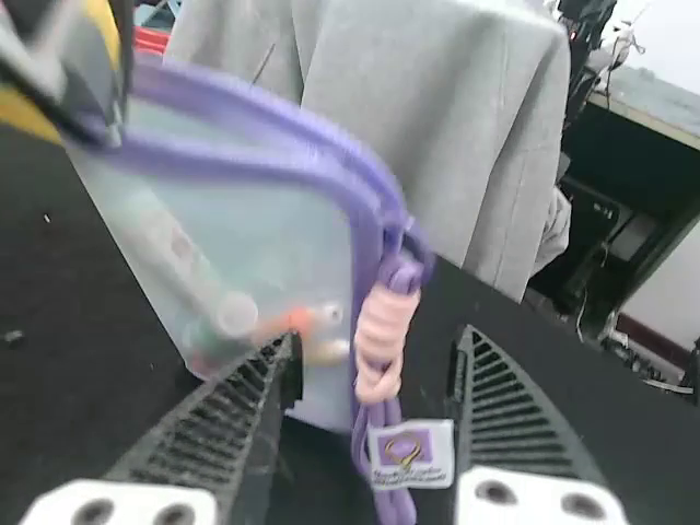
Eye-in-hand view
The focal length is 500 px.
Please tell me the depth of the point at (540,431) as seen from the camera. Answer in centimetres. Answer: 9.1cm
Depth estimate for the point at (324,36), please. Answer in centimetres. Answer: 59.2cm
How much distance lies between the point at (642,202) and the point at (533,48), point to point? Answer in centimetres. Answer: 104.2cm
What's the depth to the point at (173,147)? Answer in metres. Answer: 0.170m
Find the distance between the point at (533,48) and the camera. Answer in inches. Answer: 21.1in
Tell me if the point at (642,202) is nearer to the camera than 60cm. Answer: nope
